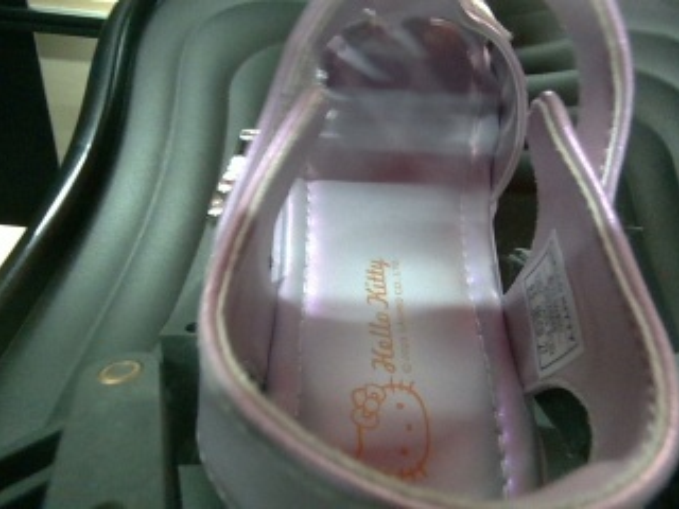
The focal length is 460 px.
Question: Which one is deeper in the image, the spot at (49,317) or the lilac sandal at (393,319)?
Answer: My answer is the spot at (49,317).

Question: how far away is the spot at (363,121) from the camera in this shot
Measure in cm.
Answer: I'd say 13.3 cm.

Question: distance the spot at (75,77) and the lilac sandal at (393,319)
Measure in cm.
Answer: My estimate is 116.6 cm.

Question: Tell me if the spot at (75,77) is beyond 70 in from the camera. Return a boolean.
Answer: false

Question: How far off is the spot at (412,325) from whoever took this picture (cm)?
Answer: The depth is 9.4 cm.

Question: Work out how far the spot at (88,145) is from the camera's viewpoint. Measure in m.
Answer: Approximately 0.147 m.

